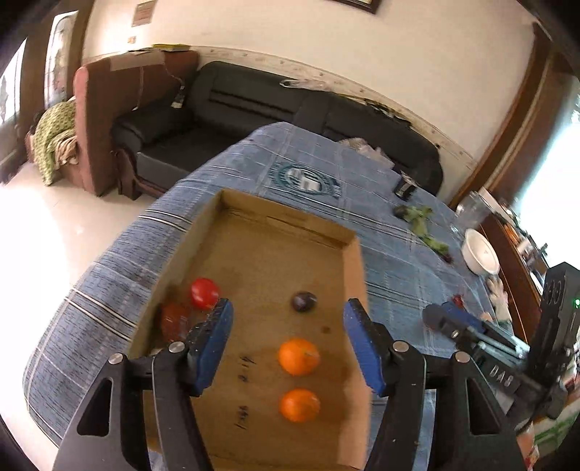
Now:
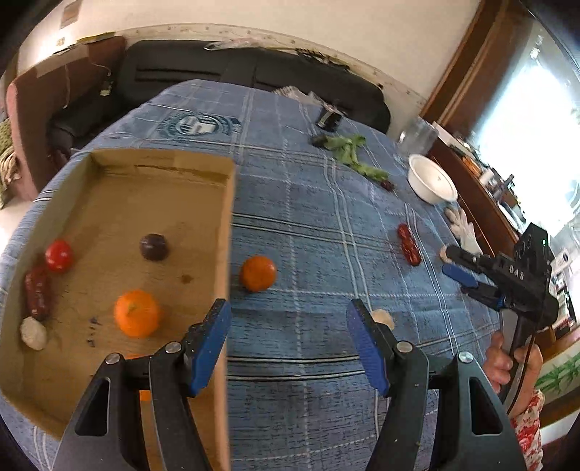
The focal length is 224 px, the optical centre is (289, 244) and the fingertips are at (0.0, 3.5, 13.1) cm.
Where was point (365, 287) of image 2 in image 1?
[431, 343]
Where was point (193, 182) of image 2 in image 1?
[318, 243]
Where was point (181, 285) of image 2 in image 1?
[322, 334]
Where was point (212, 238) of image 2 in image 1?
[339, 297]
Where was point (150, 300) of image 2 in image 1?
[315, 347]
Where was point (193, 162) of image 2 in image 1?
[322, 227]
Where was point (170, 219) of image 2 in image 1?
[305, 276]
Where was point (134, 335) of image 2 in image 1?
[297, 374]
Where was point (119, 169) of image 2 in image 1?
[245, 214]
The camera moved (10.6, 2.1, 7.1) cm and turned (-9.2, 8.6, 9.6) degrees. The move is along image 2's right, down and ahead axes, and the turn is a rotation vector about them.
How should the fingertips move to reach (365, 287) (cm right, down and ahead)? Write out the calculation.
Match in image 1: (431, 343)
Lens distortion: too large to triangulate
Estimated depth ≈ 24.1 cm
Right of the camera ≈ 8.7 cm
Down from the camera ≈ 4.9 cm
Offset = (right, down, depth) - fingertips = (8.7, 4.9, 24.1) - (0.0, 3.5, 13.1) = (8.7, 1.4, 11.0) cm
Between the fingers? no
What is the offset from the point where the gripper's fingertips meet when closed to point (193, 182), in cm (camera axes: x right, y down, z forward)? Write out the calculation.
Match in image 1: (318, 243)
Lens distortion: too large to triangulate
Estimated depth ≈ 24.8 cm
Right of the camera ≈ -11.7 cm
Down from the camera ≈ -7.6 cm
Offset = (right, down, depth) - fingertips = (-11.7, -7.6, 24.8) - (0.0, 3.5, 13.1) = (-11.7, -11.1, 11.7) cm
Between the fingers? no
